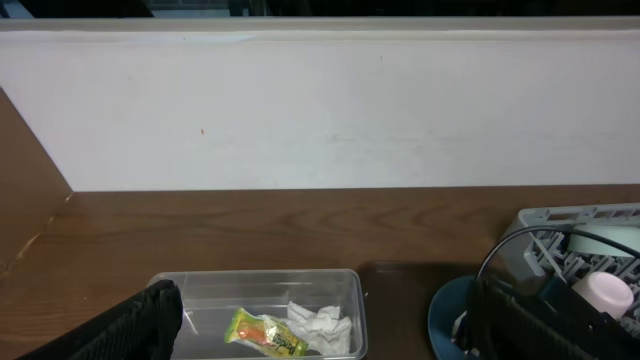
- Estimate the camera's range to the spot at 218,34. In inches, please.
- 22 inches
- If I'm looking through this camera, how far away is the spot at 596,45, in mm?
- 580 millimeters
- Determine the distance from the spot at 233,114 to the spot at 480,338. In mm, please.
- 641 millimeters
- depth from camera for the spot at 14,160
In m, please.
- 0.64 meters
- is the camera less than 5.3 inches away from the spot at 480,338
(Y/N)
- Y
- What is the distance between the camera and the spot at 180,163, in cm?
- 74 centimeters
